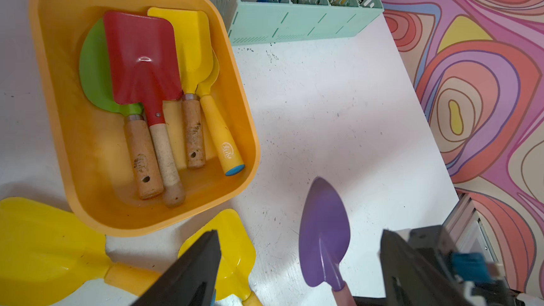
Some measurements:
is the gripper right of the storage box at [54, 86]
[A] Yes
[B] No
[A]

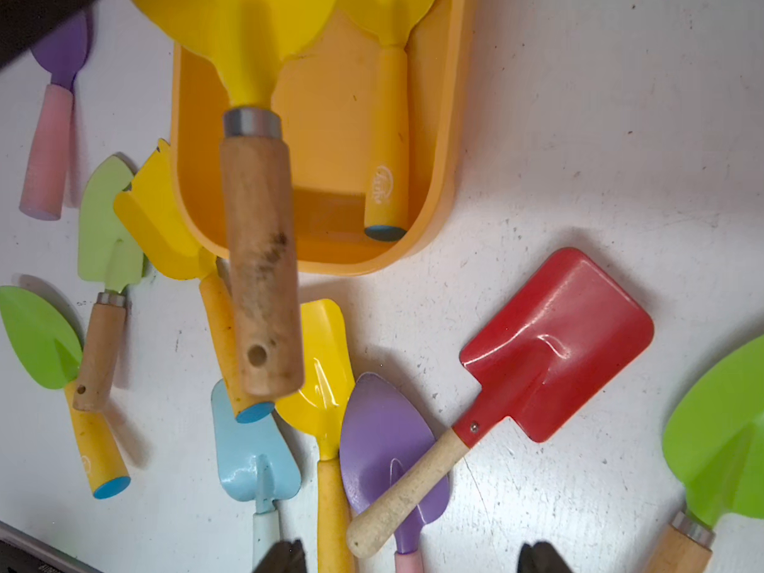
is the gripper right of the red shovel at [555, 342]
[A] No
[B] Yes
[A]

